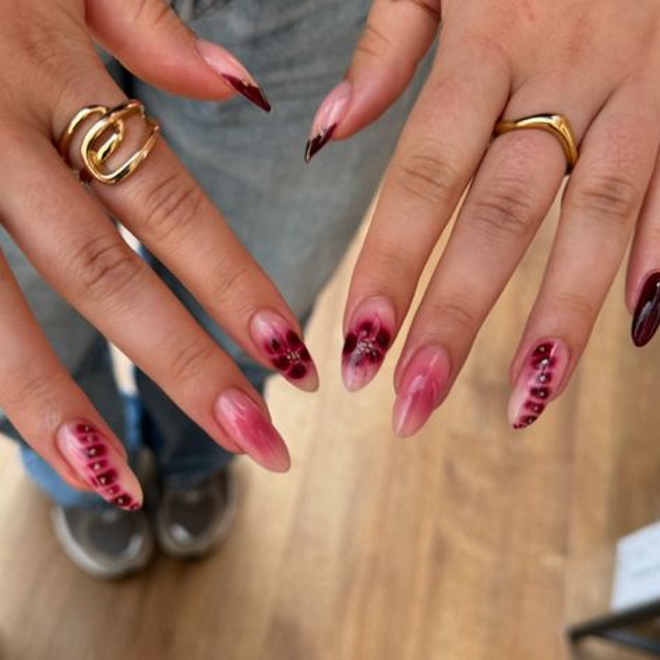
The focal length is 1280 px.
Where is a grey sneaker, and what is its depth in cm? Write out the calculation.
Position in the image: (105, 540)
Opposite edges: (53, 526), (152, 553)
Size in pixels = sqrt((152 - 53)^2 + (553 - 526)^2) = 103 px
Physical size: about 9.5 cm
Depth = focal length * physical size / size in pixels = 1280 * 9.5 / 103 = 118.1 cm
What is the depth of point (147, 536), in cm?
120.4
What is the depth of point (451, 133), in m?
0.662
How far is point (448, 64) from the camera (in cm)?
67.5
